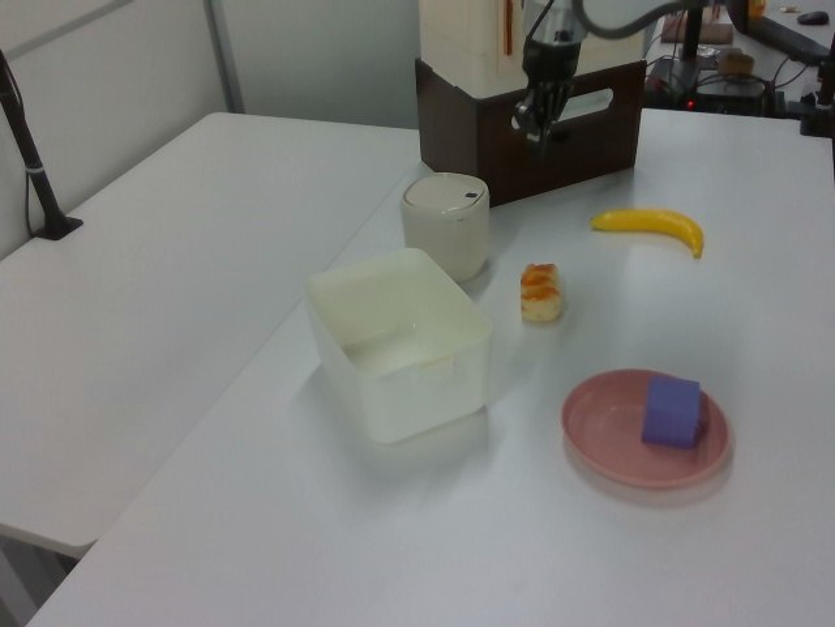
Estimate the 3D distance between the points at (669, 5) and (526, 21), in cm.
22.3
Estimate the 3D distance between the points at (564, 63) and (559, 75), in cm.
1.7
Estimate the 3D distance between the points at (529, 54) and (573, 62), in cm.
6.0
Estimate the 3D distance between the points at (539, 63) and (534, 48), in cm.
2.0
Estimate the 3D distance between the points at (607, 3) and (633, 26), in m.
0.043
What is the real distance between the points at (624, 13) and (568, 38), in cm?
14.0
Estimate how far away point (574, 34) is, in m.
1.026
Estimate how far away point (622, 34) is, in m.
0.913
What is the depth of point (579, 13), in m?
0.920
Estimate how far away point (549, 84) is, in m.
1.100
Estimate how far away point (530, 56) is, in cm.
106.9
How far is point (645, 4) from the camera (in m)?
0.874
